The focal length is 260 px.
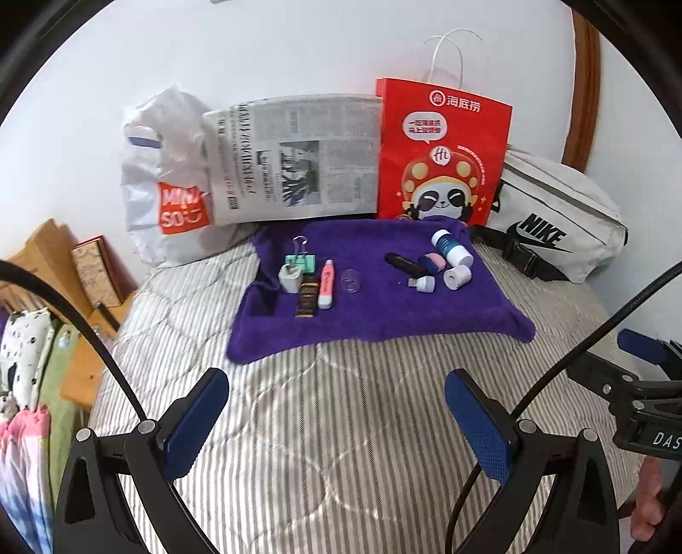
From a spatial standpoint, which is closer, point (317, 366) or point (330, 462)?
point (330, 462)

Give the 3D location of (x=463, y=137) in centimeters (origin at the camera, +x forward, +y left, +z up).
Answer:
(33.1, -20.7, 25.9)

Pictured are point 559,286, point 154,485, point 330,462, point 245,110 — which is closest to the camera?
point 154,485

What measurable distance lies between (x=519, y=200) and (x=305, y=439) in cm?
51.0

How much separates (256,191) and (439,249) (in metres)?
0.299

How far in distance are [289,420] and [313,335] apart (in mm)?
99

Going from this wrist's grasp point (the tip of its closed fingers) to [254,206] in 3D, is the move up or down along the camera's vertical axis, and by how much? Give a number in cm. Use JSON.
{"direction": "up", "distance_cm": 16.1}

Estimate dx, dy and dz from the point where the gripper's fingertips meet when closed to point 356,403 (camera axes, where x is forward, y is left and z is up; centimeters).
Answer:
(11.8, -2.0, -7.5)

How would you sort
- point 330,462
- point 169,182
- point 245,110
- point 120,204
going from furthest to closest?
point 120,204
point 245,110
point 169,182
point 330,462

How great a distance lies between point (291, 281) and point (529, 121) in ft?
1.992

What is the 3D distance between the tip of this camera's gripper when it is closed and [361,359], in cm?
16.0

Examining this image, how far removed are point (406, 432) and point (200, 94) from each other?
0.607 metres

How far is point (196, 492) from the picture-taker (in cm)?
17.2

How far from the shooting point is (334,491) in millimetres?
185

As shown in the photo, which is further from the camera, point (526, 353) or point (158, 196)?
point (158, 196)

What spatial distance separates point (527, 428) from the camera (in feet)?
0.195

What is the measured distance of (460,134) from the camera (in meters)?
0.328

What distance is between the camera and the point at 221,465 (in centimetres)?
19.8

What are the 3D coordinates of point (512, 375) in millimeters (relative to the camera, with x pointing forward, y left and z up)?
(256, -215, -98)

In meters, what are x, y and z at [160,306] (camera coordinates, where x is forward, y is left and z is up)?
(0.344, 0.278, -0.016)

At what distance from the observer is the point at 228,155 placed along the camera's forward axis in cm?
32.2

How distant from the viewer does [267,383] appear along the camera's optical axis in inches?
10.41

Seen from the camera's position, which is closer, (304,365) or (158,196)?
(304,365)

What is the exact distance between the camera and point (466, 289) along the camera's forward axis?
35.2 centimetres

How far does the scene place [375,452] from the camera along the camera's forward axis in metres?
0.211

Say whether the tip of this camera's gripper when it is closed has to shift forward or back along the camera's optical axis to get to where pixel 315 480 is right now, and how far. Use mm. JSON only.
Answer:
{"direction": "forward", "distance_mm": 62}

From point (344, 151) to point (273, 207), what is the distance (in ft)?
0.455
